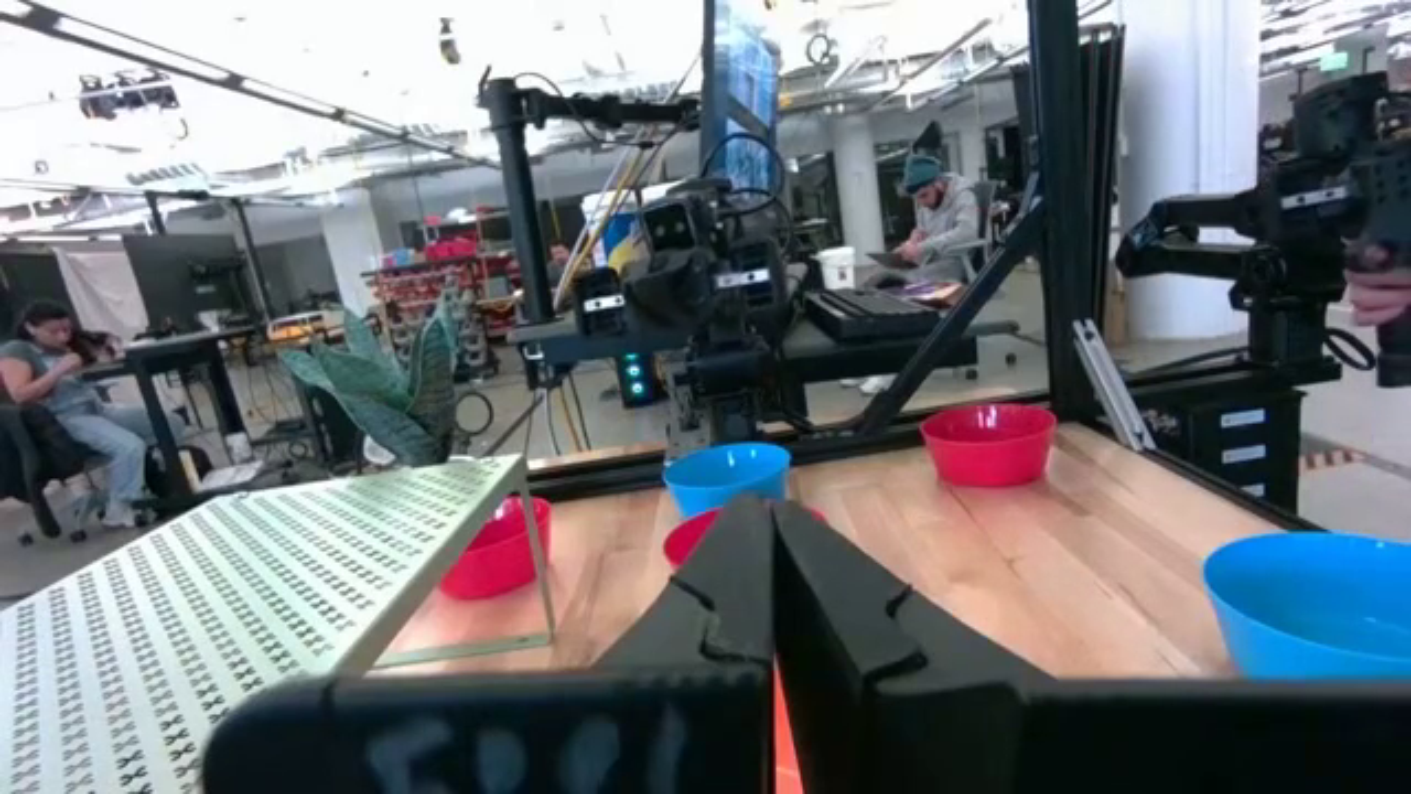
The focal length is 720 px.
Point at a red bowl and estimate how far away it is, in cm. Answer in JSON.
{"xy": [1006, 455], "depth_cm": 69.7}
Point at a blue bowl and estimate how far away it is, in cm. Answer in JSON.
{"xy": [1310, 587], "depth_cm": 42.3}
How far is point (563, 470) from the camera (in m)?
0.992
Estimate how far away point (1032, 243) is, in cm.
80.0
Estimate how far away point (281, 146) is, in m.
4.447
